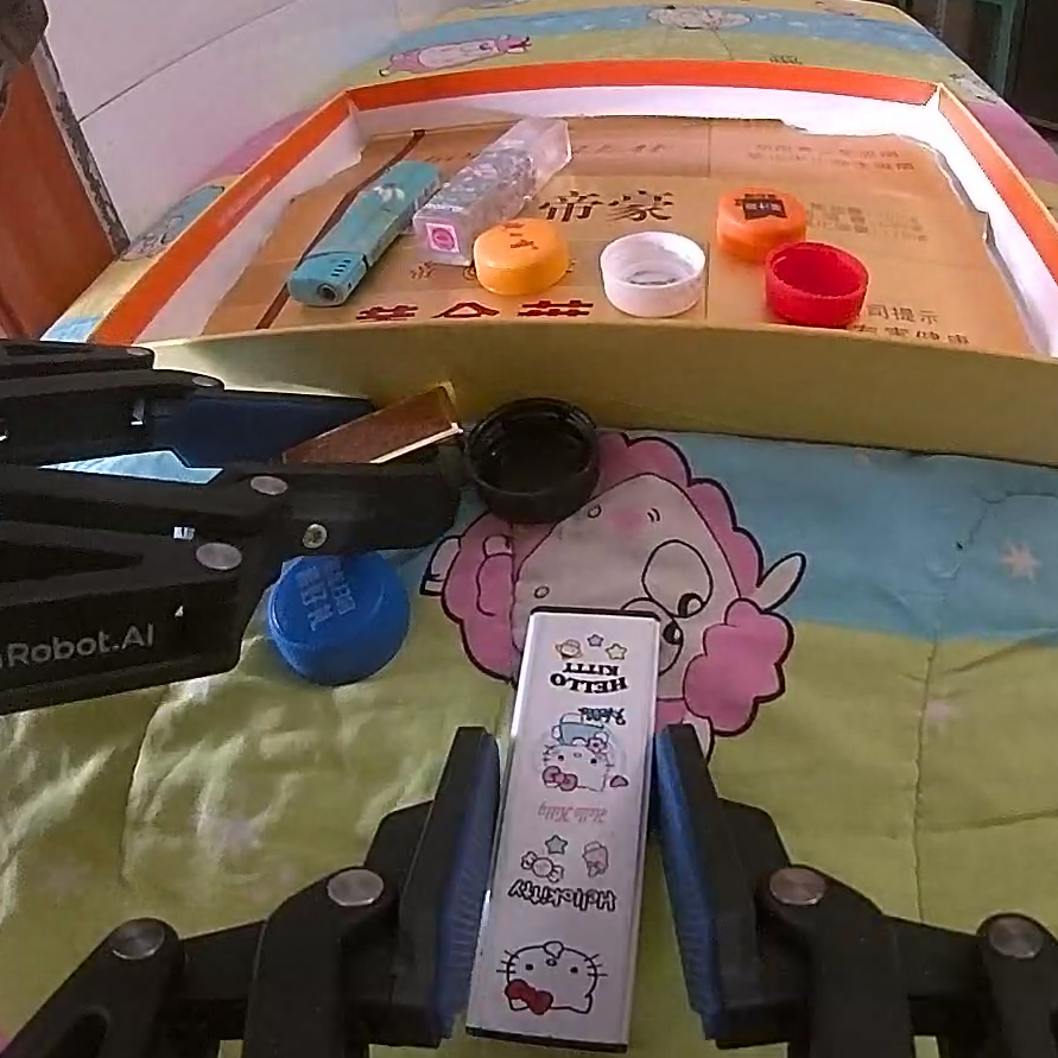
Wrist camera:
Query: If one arm comes in from the left edge of the photo and another from the right, which arm is farther from the blue cap at <339, 610>, right or left?
Result: Right.
Query: Suppose a leash fixed at the camera lets a toy go as far as the black cap at <537, 450> at most. Could the toy get to the Hello Kitty lighter at <570, 851>?
Result: Yes.
Query: Which side edge of the image is the blue cap at <339, 610> close to, left or right?
Result: Left.
